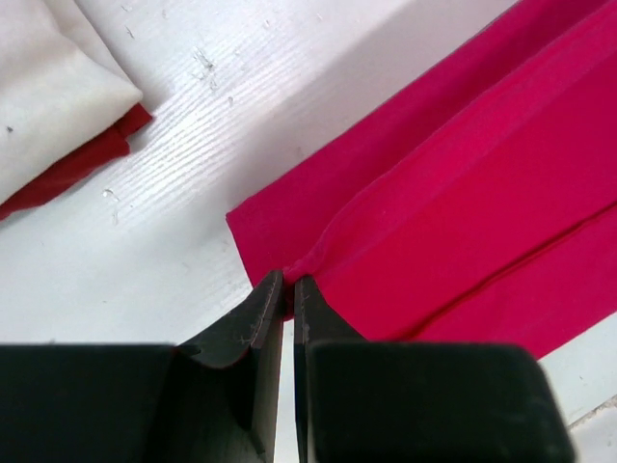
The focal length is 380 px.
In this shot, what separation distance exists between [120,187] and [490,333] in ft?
0.90

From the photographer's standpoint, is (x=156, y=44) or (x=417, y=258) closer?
(x=156, y=44)

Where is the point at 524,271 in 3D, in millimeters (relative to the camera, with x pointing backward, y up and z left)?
(-271, -25, -160)

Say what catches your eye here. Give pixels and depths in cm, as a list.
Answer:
- folded white t-shirt [49,87]: 15.8 cm
- red cloth [453,213]: 24.0 cm

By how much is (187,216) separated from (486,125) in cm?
18.7

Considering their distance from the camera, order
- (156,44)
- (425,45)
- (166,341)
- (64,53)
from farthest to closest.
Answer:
(166,341) → (425,45) → (156,44) → (64,53)

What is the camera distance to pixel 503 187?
0.24 metres

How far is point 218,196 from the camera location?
238mm

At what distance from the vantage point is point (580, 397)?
3.1 centimetres

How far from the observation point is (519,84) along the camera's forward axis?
0.671ft

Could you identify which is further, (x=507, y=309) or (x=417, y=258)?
(x=507, y=309)

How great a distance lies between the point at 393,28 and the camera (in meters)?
0.23

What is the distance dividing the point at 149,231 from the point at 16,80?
0.11m

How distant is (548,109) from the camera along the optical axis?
226 millimetres

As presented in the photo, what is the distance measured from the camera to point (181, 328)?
0.854 ft

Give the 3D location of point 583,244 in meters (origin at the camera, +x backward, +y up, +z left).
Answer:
(-0.271, -0.005, -0.204)

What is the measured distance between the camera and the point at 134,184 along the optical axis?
0.23 metres

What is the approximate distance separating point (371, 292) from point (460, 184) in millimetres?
87
